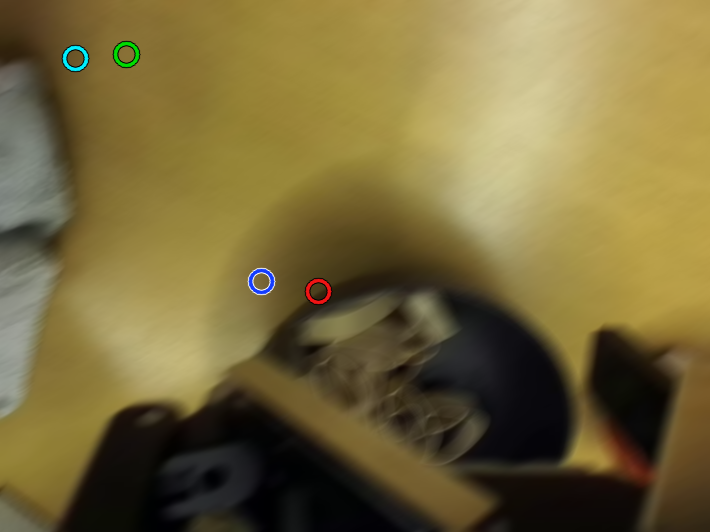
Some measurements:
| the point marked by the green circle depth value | 0.253 m |
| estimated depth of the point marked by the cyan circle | 0.253 m |
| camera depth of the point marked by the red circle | 0.308 m |
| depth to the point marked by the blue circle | 0.305 m |
